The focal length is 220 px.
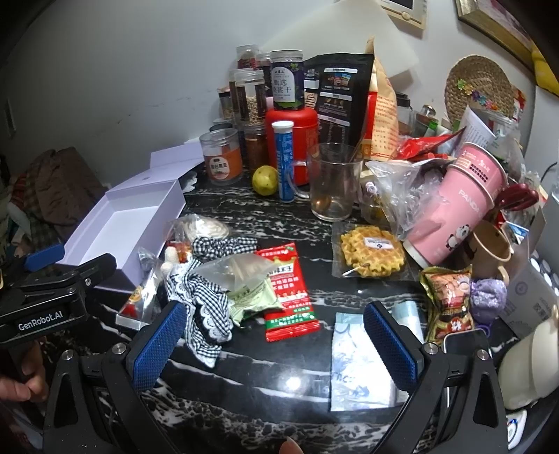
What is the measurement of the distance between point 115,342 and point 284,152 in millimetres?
381

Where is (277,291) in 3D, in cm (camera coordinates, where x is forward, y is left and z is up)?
(25.0, -0.2, -6.3)

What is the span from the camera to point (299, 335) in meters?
0.22

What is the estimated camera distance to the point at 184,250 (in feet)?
0.86

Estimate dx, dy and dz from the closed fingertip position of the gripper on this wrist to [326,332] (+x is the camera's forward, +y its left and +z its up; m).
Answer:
(0.089, -0.055, -0.067)

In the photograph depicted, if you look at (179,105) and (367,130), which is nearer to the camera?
(367,130)

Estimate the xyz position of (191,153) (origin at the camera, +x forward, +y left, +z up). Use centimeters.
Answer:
(57.3, 25.2, 25.5)

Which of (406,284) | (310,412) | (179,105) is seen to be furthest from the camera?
(179,105)

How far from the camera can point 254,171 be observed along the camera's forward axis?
468mm

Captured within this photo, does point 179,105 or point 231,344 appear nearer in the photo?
point 231,344

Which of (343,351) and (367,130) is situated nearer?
(343,351)

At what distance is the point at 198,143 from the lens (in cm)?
57.2

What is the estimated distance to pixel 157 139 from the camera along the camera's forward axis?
2.062 ft

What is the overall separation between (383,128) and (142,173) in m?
0.60

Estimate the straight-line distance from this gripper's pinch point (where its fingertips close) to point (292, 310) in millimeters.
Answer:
111

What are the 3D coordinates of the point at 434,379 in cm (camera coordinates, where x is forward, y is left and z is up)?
(4.6, -5.3, -4.7)

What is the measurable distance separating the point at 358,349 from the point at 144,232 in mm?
322

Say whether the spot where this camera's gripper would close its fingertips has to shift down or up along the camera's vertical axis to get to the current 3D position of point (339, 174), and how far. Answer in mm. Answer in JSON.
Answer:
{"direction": "up", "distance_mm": 125}

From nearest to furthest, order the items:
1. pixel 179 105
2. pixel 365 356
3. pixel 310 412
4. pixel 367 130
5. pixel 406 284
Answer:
pixel 310 412, pixel 365 356, pixel 406 284, pixel 367 130, pixel 179 105

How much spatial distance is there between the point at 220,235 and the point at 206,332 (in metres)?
0.16

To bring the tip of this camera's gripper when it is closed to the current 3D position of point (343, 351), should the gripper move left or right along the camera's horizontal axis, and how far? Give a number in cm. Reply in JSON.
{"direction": "right", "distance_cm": 7.1}

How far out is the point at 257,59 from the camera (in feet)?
1.16

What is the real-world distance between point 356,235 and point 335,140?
7.91 inches

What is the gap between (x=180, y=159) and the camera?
1.892ft

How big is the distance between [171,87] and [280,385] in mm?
769

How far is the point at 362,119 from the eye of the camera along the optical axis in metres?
0.30

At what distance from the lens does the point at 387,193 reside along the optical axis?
0.765 ft
